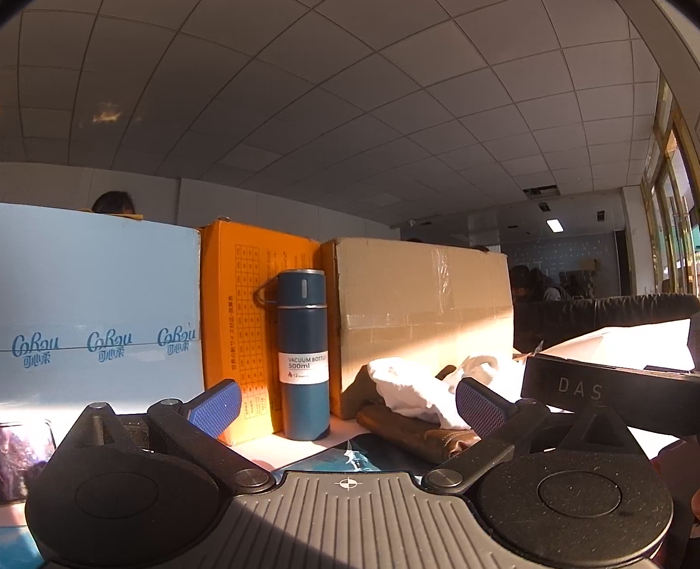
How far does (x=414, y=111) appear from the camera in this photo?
2666mm

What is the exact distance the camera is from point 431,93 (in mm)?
2363

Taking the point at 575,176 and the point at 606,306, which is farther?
the point at 575,176

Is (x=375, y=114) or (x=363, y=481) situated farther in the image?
(x=375, y=114)

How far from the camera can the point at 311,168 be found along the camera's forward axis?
3872mm

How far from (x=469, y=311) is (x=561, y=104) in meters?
2.85

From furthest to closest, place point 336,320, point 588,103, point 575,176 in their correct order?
point 575,176
point 588,103
point 336,320

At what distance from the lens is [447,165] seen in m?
3.77

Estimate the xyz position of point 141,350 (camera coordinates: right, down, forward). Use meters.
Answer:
(-0.228, 0.069, 0.304)

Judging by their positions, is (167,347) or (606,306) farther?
(606,306)

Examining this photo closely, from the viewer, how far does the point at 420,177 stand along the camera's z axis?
4.17 metres

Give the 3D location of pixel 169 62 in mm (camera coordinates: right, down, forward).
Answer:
(-1276, -1601, 1693)

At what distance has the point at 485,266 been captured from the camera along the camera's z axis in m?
0.64

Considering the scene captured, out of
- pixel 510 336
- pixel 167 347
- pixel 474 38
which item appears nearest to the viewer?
pixel 167 347

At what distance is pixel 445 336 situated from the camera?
566mm

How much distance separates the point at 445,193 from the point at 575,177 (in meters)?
2.00

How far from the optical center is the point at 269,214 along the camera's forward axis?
458.7cm

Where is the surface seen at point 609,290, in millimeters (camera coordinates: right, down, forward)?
(4793, 40, 4724)

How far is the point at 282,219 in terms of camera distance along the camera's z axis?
4.73 m

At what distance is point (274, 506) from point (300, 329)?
0.36m

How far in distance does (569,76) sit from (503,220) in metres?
3.94

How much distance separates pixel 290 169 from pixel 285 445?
388.5cm

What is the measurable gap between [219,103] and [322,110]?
0.91 meters
